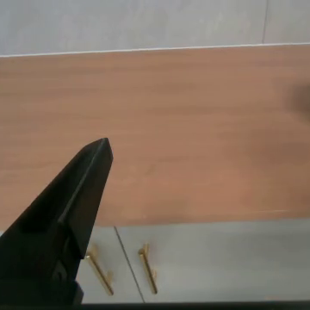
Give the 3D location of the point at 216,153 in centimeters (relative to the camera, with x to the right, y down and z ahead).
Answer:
(10.5, -0.2, 46.1)

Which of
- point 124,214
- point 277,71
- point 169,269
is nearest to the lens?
point 124,214

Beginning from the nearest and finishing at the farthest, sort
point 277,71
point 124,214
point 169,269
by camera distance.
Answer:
point 124,214, point 169,269, point 277,71

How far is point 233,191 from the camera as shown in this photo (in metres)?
0.40

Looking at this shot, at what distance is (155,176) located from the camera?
438mm

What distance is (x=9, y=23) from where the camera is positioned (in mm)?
817

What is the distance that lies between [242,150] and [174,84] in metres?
0.28

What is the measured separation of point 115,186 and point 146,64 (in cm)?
43.2

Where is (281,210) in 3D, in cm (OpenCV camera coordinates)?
(17.4, 7.6, 36.0)

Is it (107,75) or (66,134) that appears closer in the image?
(66,134)

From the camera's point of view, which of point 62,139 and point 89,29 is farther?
point 89,29

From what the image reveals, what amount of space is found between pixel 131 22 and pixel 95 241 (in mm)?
618

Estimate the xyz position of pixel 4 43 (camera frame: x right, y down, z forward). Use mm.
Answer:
(-424, -319, 859)

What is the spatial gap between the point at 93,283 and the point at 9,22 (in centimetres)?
71.9

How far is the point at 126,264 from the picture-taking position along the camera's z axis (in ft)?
1.55

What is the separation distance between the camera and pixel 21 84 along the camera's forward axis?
2.389ft

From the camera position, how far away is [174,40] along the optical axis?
0.81 m

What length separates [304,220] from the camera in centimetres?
35.2

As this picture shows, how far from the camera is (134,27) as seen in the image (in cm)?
79.6

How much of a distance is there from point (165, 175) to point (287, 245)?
23.3 centimetres

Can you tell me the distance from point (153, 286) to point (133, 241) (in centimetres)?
13.3

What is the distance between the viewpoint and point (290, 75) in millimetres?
640

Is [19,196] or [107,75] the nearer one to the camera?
[19,196]
